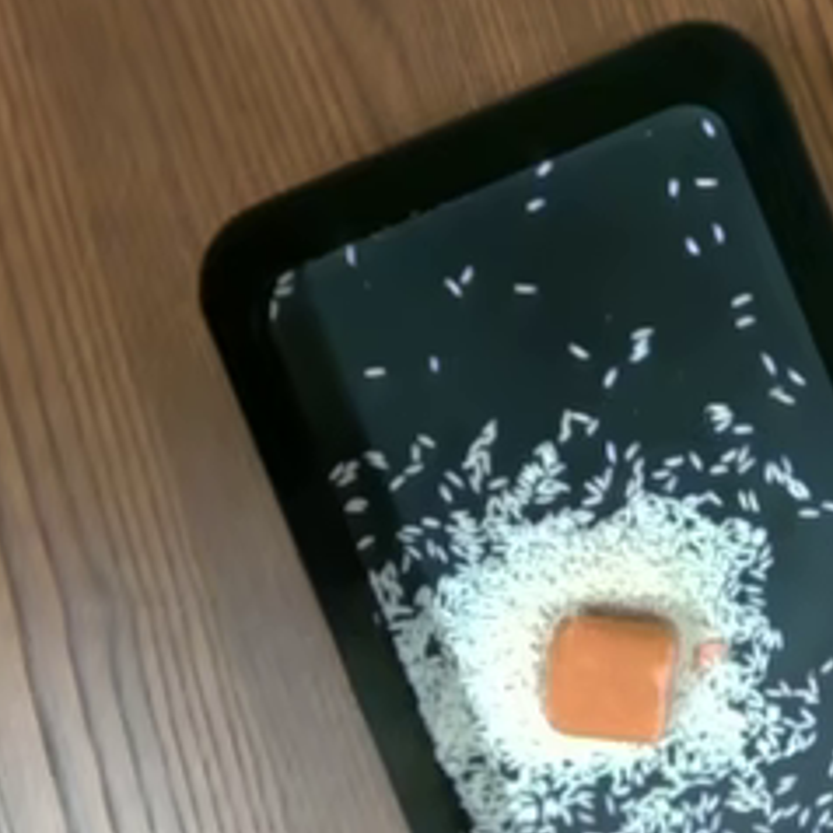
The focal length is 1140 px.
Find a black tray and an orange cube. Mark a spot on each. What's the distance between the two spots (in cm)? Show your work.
Black tray: at (684, 82), depth ≈ 36.9 cm
Orange cube: at (614, 652), depth ≈ 35.5 cm
Gap across the image ≈ 18.6 cm
Depth gap = 36.9 − 35.5 = 1.4 cm
Distance = √(gap across the image² + depth gap²) = √(18.6² + 1.4²) = 18.7 cm
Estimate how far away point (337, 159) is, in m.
0.39
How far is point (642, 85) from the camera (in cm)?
37.0
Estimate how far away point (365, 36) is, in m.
0.38
